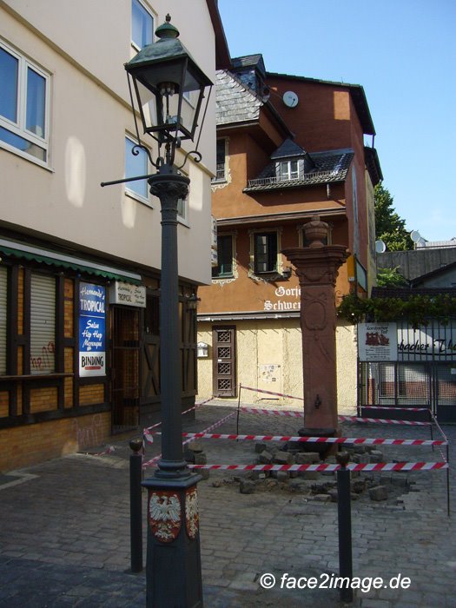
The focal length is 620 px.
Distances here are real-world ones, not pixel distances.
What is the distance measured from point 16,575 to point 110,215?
800 centimetres

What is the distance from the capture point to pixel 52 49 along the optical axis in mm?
10406

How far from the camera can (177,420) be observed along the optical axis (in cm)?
455

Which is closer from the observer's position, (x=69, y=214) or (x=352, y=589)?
(x=352, y=589)

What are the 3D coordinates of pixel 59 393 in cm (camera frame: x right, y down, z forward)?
(-287, 152, 1055)

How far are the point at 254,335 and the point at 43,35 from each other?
1477 cm

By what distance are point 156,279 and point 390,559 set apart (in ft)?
33.1

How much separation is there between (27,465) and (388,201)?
4214 centimetres

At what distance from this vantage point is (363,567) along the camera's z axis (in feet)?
17.9

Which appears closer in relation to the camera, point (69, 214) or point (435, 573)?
point (435, 573)

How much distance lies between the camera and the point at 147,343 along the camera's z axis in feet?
46.1

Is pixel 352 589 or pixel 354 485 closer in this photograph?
pixel 352 589

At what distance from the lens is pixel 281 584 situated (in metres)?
5.08

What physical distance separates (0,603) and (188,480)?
5.63 ft

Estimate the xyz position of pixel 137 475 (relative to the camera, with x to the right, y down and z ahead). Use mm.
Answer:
(-791, 1502, 5422)

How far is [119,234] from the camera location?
491 inches

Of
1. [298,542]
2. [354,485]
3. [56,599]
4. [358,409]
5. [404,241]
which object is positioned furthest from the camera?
[404,241]

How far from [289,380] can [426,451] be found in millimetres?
10734

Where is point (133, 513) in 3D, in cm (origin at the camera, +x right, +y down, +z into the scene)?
(-83, 183, 541)

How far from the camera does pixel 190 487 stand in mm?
4508

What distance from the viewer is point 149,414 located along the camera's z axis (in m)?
13.8

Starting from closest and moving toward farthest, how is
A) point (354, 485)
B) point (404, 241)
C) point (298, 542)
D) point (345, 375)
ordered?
point (298, 542), point (354, 485), point (345, 375), point (404, 241)

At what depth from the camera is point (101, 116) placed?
1186 centimetres
